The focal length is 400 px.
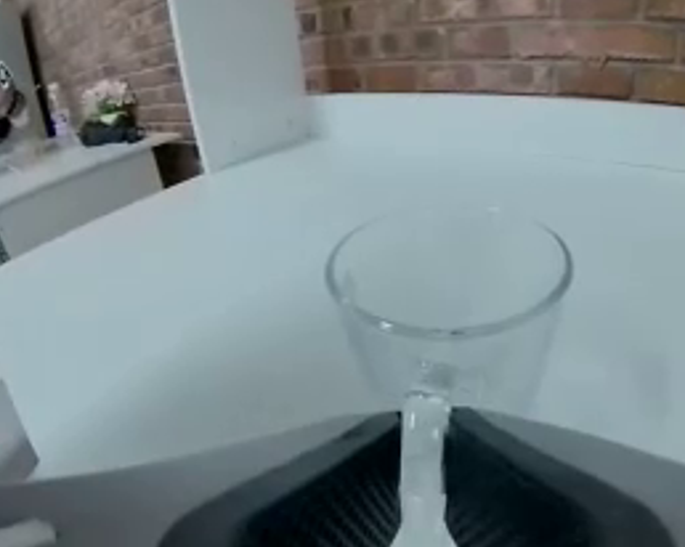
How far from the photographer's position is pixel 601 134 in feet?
1.398

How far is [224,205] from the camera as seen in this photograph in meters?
0.494

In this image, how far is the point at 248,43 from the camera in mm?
600

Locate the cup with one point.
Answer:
[444, 304]

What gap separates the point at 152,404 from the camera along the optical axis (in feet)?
0.774

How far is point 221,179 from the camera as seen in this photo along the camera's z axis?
587 millimetres

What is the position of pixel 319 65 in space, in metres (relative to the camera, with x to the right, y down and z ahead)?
(-0.058, -0.418, 0.756)

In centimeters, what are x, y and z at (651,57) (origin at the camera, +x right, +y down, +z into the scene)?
(41.0, -28.9, 38.9)

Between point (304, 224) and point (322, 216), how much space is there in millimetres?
23

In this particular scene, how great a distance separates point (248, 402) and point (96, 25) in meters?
1.683

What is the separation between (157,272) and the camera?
37.2 cm

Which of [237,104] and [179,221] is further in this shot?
[237,104]

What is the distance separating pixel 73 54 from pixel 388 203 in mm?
1875

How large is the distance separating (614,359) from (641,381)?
20mm

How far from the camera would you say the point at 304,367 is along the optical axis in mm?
245

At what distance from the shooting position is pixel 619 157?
1.393 feet

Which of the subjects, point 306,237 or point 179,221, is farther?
point 179,221
